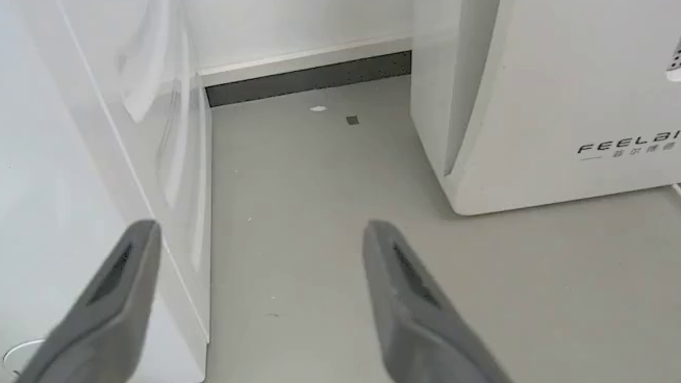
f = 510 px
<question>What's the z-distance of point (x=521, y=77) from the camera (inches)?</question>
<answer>19.1 inches</answer>
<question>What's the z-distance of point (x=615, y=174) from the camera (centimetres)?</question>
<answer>60.8 centimetres</answer>
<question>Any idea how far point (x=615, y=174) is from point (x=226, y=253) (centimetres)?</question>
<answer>44.8 centimetres</answer>
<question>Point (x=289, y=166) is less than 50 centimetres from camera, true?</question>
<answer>No</answer>
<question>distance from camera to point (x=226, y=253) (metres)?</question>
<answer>0.631 metres</answer>
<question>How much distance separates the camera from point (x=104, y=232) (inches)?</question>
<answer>12.3 inches</answer>
